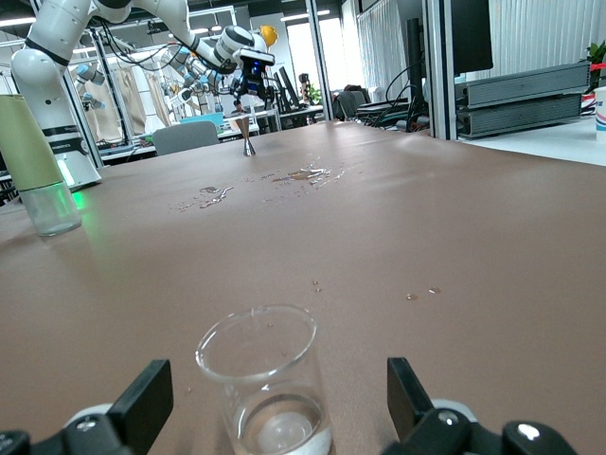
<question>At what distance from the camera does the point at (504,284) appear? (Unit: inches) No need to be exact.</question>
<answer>about 10 inches</answer>
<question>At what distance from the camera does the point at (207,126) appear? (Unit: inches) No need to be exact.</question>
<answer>about 104 inches</answer>
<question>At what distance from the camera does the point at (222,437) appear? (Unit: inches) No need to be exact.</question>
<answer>about 7 inches</answer>
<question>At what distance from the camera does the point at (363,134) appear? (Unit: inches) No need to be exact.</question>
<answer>about 46 inches</answer>
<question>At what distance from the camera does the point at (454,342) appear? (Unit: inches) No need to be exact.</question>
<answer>about 8 inches</answer>
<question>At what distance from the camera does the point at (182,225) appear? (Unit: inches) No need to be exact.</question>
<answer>about 22 inches</answer>
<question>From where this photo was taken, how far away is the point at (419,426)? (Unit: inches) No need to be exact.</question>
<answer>about 4 inches</answer>
